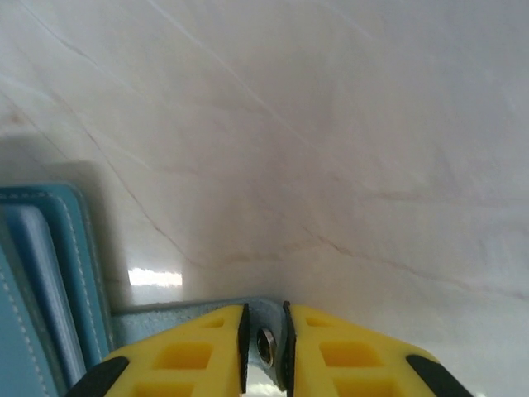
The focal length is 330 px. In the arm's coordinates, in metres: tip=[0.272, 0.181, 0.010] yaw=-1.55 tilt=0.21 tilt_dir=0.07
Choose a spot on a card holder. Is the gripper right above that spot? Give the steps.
Card holder: at (50, 274)
Going straight down, the gripper lands at: (265, 322)
Error right in the image ≈ -0.051 m
Error up in the image ≈ 0.021 m
Image right, in the arm's axes = (cos(yaw), sin(yaw)) = (cos(-1.55), sin(-1.55)) = (0.021, -1.000)
Image up, in the arm's axes = (-sin(yaw), cos(yaw)) = (1.000, 0.021)
Move = error right * image right + error up * image up = -0.051 * (0.021, -1.000) + 0.021 * (1.000, 0.021) = (0.020, 0.051) m
Goal = tip + move = (0.272, 0.181) + (0.020, 0.051) = (0.292, 0.232) m
Distance to move = sqrt(0.020^2 + 0.051^2) = 0.055 m
Lined up (within 0.02 m)? 0.055 >= 0.02, so no
